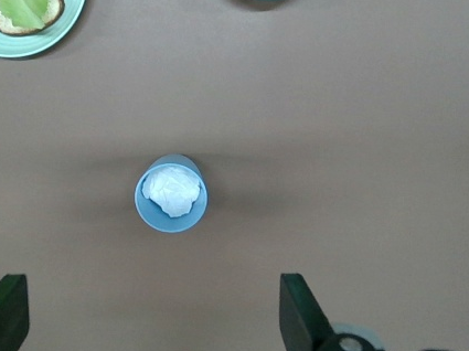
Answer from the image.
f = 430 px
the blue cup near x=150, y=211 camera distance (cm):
50.1
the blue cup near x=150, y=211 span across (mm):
85
